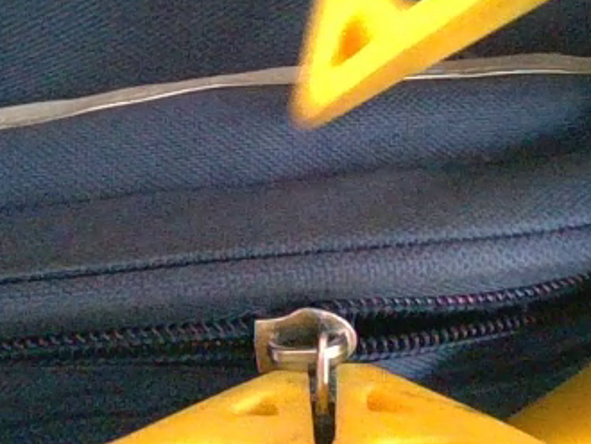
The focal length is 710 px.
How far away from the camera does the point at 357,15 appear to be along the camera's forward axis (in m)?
0.093

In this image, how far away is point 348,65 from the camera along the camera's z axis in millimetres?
95

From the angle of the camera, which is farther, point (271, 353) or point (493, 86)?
point (493, 86)

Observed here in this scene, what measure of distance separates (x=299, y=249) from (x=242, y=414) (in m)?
0.030

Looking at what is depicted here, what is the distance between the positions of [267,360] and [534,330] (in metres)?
0.046

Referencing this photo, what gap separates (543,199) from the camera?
0.111 meters

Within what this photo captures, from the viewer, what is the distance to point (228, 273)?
0.103m

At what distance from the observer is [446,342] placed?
4.45 inches

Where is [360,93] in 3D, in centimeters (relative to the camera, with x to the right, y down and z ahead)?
(0.9, -1.9, 10.1)

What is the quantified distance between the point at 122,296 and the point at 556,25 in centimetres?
9.3

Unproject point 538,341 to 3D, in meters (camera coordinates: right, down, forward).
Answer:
(0.040, 0.019, 0.119)

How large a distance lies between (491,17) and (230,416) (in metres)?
0.064

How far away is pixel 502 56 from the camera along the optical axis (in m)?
0.127

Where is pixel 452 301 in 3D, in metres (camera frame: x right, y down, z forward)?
(0.024, 0.012, 0.108)

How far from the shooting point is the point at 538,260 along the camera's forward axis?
10.9 centimetres

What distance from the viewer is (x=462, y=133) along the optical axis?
12.0 cm

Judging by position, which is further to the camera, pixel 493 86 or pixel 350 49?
pixel 493 86

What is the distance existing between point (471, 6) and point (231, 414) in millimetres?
57

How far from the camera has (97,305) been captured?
0.335 feet

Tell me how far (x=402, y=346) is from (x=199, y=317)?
0.102ft
